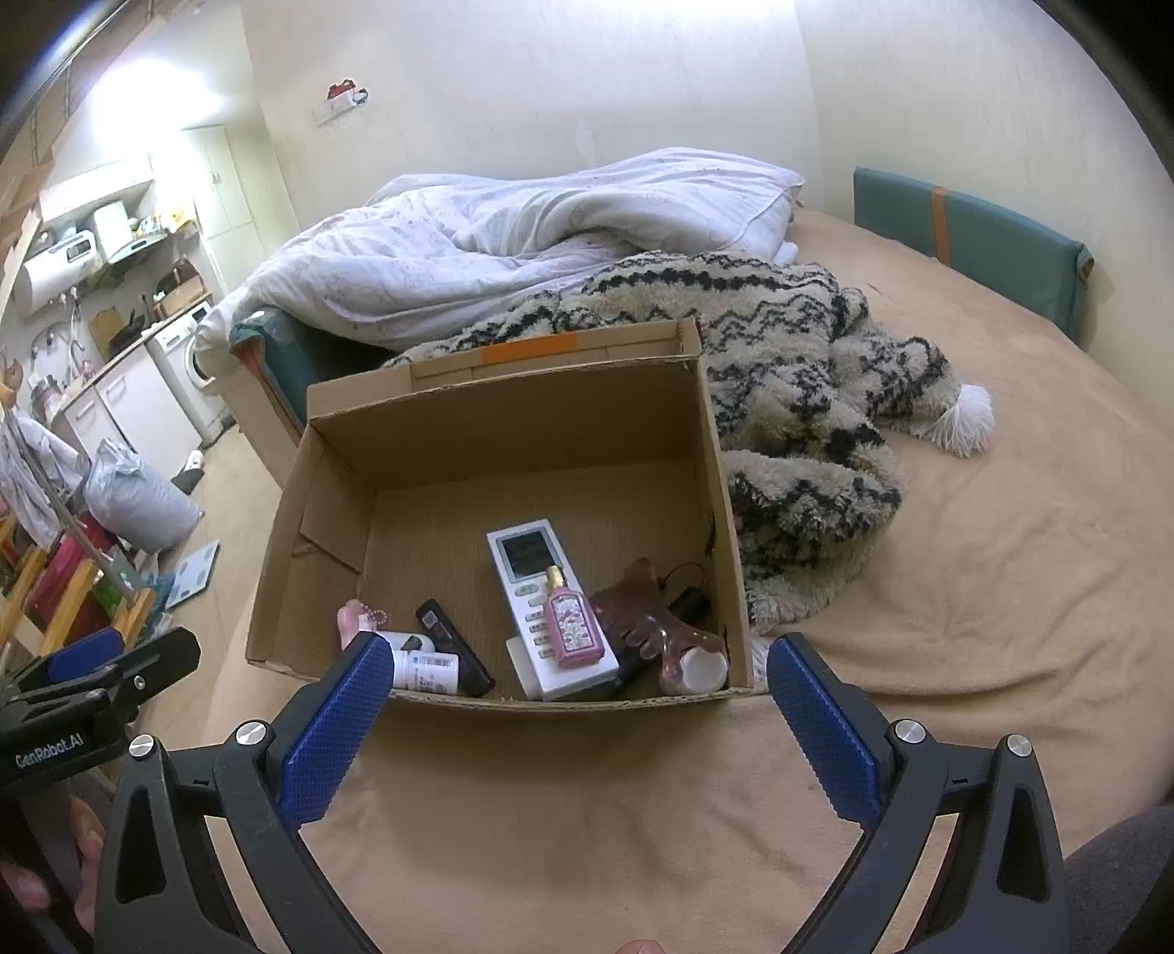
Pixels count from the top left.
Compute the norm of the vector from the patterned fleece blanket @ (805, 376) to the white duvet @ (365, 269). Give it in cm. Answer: roughly 55.7 cm
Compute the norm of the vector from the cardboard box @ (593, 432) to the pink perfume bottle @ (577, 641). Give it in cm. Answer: roughly 14.7 cm
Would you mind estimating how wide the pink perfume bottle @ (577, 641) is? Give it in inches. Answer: roughly 1.0 in
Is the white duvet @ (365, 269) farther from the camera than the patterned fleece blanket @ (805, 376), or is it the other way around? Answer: the white duvet
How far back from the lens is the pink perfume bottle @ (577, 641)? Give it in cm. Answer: roughly 22.5 cm
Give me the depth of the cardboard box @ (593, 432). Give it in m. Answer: roughly 0.309 m
